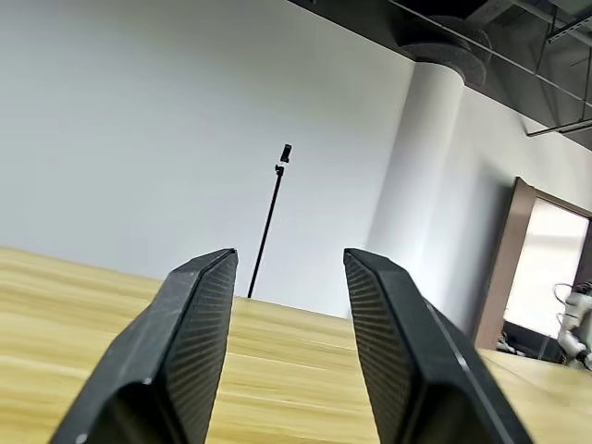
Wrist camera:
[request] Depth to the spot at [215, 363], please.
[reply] about 76 millimetres
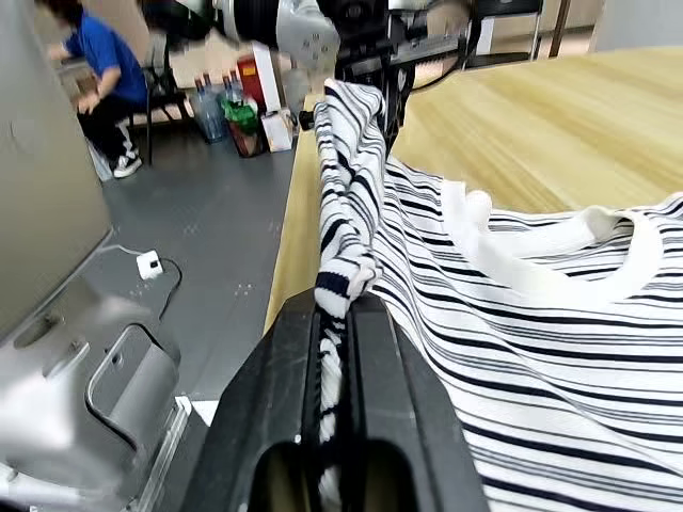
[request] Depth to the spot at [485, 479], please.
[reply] about 119 millimetres
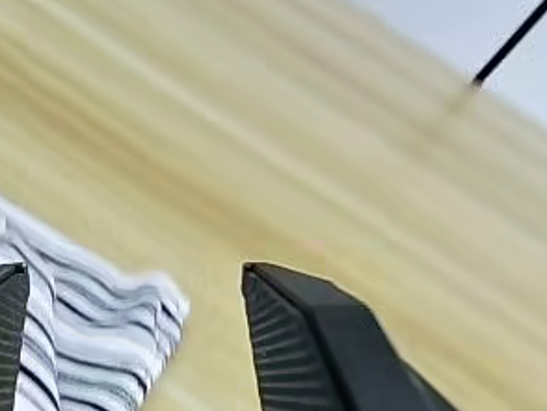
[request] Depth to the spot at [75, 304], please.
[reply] about 191 millimetres
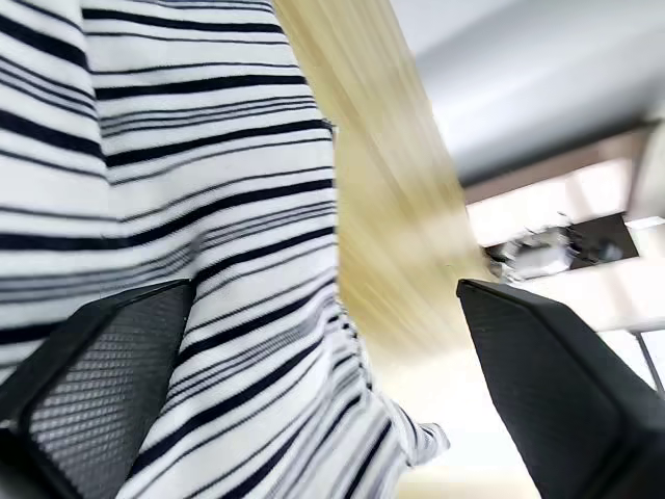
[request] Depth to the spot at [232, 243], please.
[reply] about 119 millimetres
